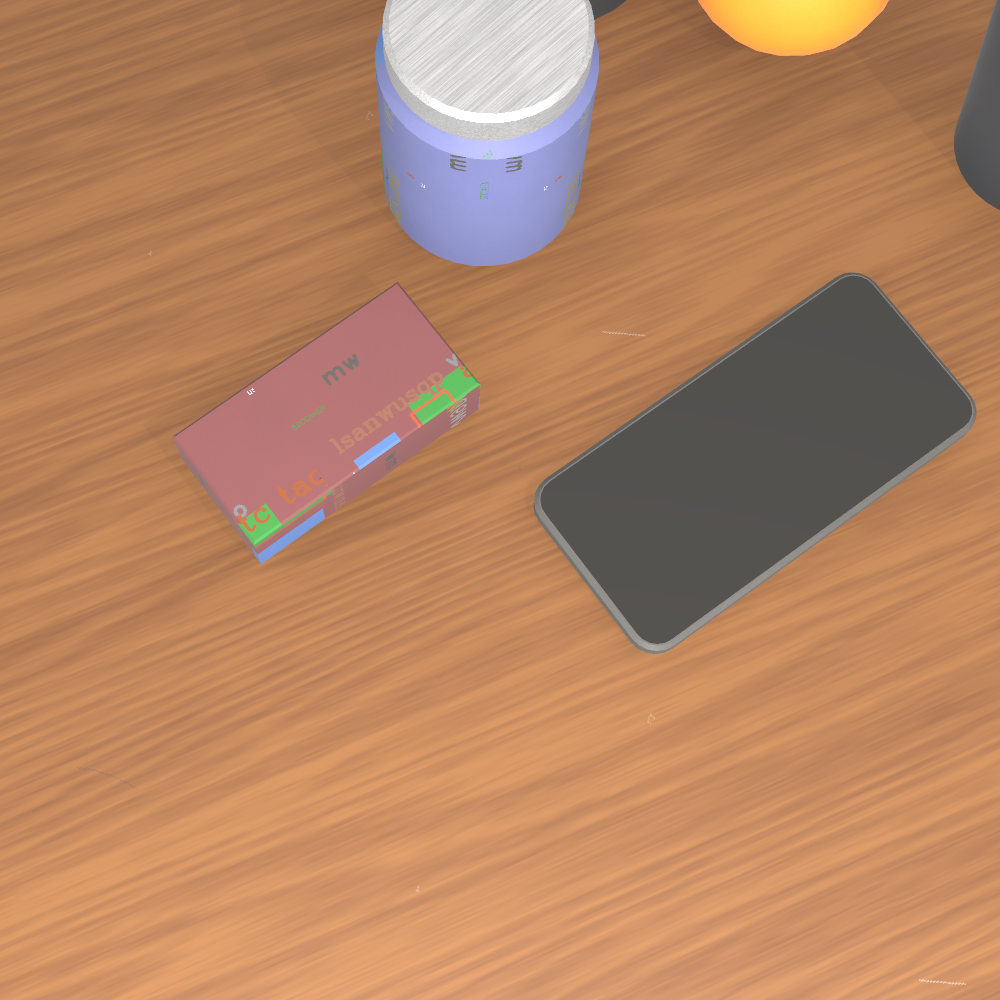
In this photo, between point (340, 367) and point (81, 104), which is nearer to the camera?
point (340, 367)

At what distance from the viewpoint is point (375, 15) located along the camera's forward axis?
2.225 ft

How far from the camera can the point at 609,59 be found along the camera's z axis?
0.68 metres

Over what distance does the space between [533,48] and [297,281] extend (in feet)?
0.45

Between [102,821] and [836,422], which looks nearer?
[102,821]

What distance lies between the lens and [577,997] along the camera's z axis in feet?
1.90

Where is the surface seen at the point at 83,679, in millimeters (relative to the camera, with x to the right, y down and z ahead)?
(-137, 59, 603)

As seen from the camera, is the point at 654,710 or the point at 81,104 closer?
the point at 654,710

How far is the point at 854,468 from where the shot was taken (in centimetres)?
62.4

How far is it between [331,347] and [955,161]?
240mm

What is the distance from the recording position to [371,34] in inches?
26.61

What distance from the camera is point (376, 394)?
608 millimetres

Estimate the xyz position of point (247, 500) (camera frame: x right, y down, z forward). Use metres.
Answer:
(-0.082, 0.000, 0.596)

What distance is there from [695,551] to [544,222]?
0.12m

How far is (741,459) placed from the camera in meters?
0.62

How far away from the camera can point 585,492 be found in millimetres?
618

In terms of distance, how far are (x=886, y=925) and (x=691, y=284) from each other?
22.9cm
